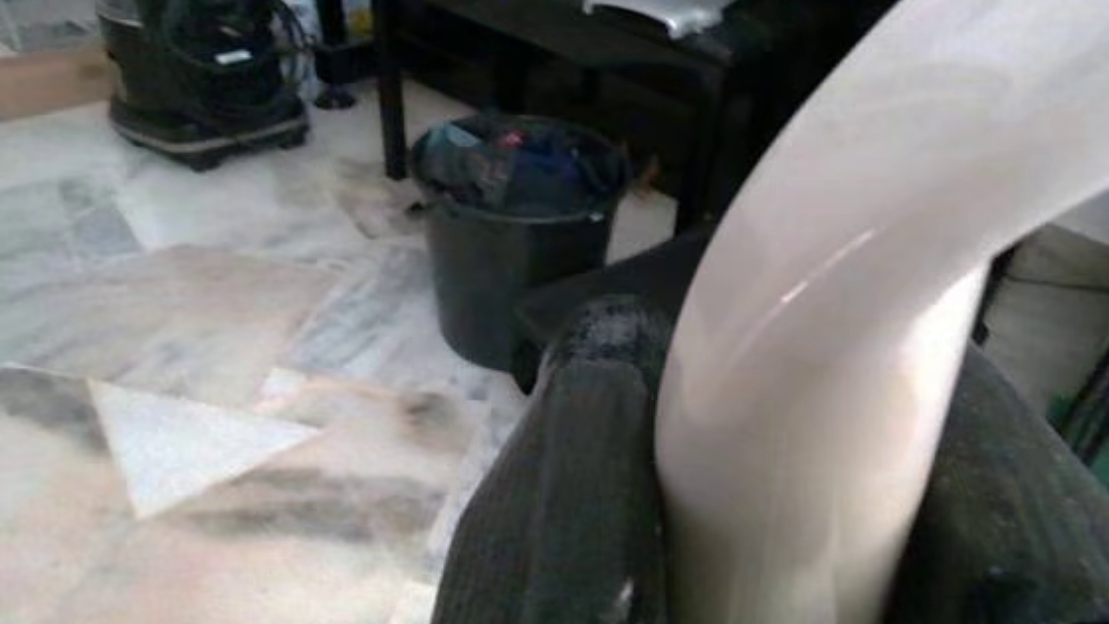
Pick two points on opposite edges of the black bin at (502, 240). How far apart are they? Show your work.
Real size ≈ 23.2 cm
Edges: (431, 253), (612, 221)
Size in the image = sqrt((612 - 431)^2 + (253 - 221)^2) = 184 px
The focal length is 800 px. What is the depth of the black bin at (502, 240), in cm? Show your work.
Depth = focal length * real size / size in the image = 800 * 23.2 / 184 = 100.9 cm
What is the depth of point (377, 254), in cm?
124.3
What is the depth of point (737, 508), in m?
0.061
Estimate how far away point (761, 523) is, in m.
0.061
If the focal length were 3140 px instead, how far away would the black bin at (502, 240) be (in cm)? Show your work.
Depth = focal length * real size / size in the image = 3140 * 23.2 / 184 = 395.9 cm
